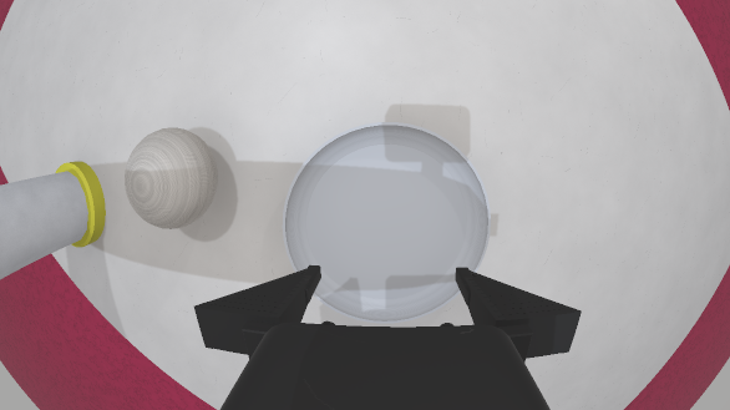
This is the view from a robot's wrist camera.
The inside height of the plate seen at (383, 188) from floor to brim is 1.4 cm.
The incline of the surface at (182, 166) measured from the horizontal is 52 degrees.
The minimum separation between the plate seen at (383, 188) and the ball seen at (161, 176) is 5.3 cm.
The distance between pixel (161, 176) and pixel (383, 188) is 15.6 cm.
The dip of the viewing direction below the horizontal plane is 78 degrees.
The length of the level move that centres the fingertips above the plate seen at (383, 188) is 0.6 cm.
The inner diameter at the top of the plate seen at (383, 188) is 15.3 cm.
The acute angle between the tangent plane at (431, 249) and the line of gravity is 90 degrees.
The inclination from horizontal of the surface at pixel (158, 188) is 22 degrees.
